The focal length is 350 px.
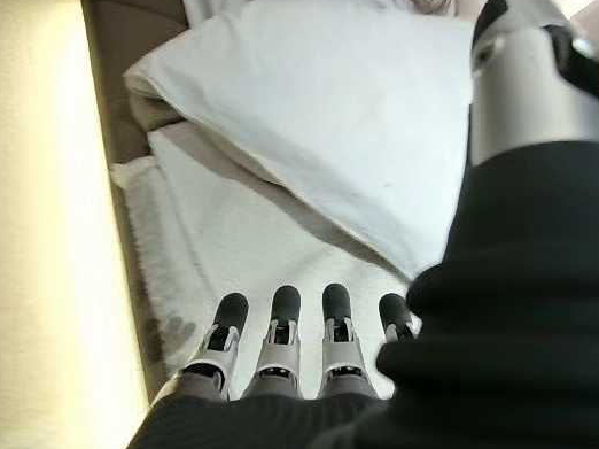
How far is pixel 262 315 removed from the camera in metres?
0.35

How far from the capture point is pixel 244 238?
361mm

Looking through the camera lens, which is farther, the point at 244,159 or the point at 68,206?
the point at 68,206

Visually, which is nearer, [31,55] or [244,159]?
[244,159]

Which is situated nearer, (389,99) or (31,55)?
(389,99)

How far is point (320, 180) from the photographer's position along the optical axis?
36.5cm

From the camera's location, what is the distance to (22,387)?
471 millimetres

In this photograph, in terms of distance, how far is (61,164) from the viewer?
1.961ft

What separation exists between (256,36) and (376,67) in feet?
0.54

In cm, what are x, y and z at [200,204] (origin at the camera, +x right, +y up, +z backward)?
(-10.9, 2.2, -38.4)

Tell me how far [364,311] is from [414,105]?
291mm

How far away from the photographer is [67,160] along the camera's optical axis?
0.60 metres

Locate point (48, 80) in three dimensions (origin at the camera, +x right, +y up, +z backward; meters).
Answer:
(-0.456, 0.262, -0.633)

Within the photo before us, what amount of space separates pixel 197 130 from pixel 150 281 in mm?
194

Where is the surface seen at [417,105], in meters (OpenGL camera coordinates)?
(0.161, 0.164, -0.470)

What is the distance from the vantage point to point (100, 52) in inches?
20.89

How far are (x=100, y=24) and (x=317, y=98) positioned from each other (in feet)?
1.32

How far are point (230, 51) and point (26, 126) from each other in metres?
0.43

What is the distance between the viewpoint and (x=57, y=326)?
20.42 inches

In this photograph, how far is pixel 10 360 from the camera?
0.47 m

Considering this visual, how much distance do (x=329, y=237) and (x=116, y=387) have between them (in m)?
0.42
